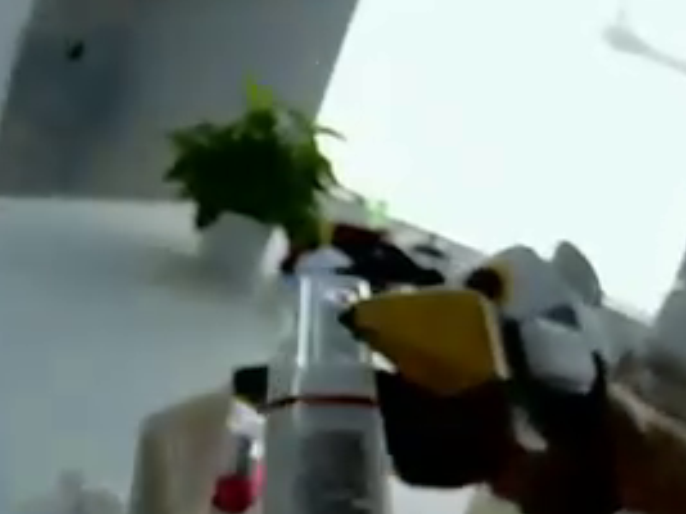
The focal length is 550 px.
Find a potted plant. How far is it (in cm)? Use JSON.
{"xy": [253, 170], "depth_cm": 96.7}
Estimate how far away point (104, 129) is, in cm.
268.0
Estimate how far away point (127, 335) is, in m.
0.664
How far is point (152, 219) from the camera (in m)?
1.337
